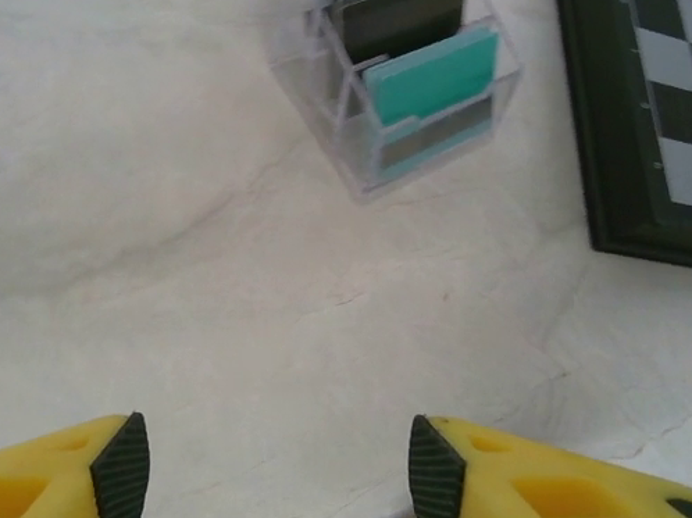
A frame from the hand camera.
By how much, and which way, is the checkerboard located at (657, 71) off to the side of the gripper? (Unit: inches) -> right 9.1
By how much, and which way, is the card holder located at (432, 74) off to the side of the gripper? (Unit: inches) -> right 3.1
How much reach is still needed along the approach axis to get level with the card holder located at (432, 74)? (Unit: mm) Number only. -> 212
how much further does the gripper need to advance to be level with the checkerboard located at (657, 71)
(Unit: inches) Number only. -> 10.6
